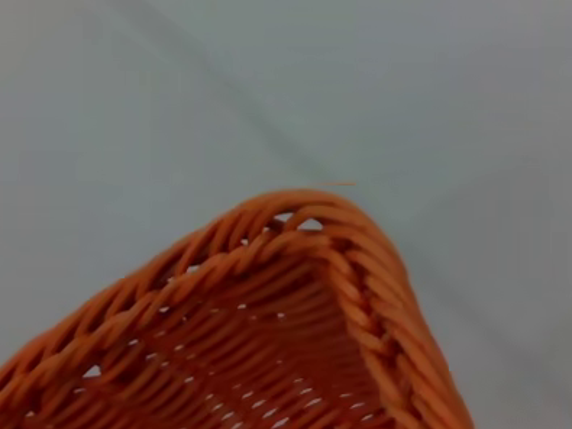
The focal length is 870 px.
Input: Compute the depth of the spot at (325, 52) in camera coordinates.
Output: It's about 39.5 cm away.
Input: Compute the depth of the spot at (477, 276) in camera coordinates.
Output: It's about 43.7 cm away.
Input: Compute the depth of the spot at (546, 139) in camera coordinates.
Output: It's about 38.7 cm away.
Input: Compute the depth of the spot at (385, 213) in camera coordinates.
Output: It's about 43.1 cm away.
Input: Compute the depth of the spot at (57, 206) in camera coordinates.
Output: It's about 46.0 cm away.
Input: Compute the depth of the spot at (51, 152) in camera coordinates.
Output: It's about 44.7 cm away.
